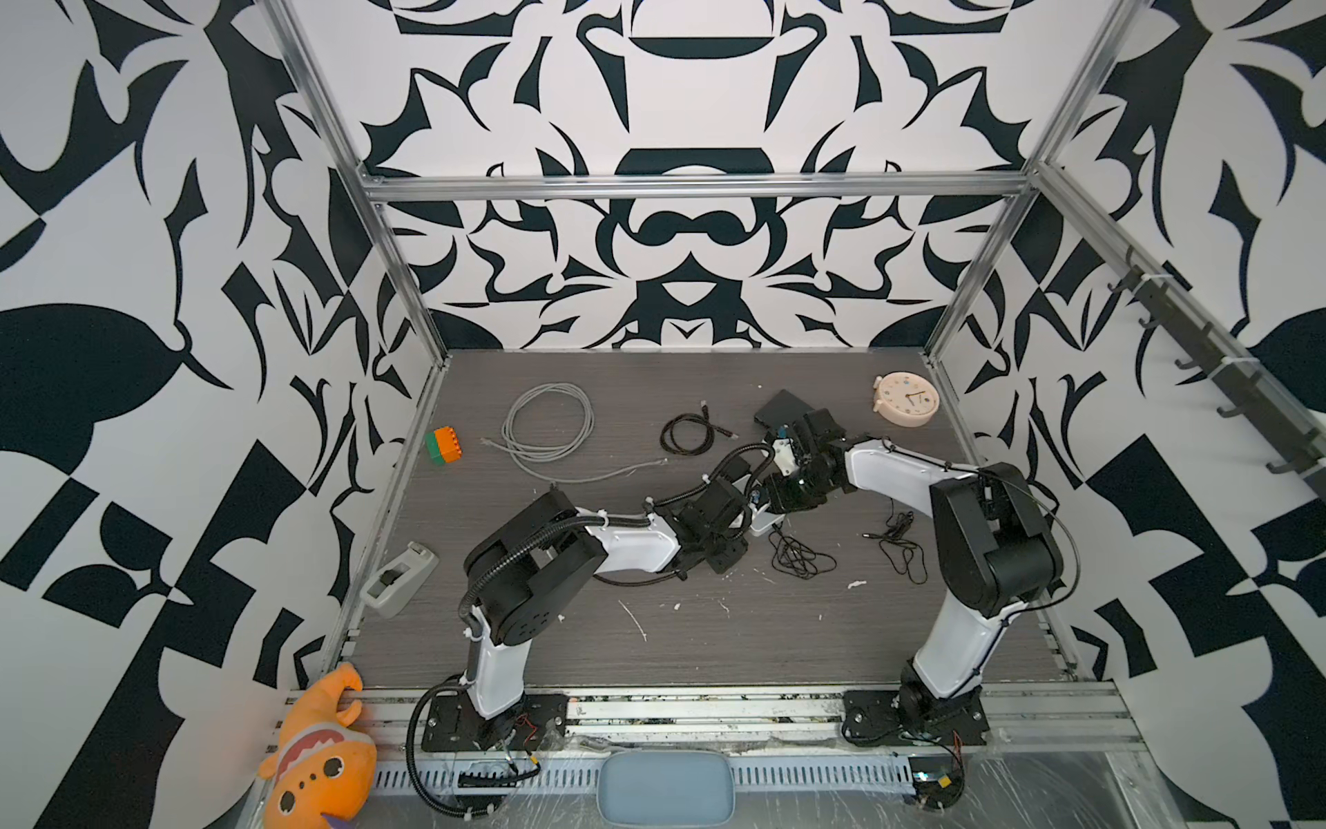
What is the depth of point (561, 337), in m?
1.27
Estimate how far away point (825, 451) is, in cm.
75.0
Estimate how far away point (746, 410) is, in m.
1.13
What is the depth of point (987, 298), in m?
1.10
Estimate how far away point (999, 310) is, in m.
1.06
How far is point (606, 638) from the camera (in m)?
0.83
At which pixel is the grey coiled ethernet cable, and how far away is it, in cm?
(525, 454), 104.9 cm
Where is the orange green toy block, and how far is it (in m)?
(443, 444), 1.055 m
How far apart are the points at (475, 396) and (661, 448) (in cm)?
44.2
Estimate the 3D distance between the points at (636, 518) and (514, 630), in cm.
19.6
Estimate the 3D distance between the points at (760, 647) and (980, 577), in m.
0.42
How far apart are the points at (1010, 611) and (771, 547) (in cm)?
42.7
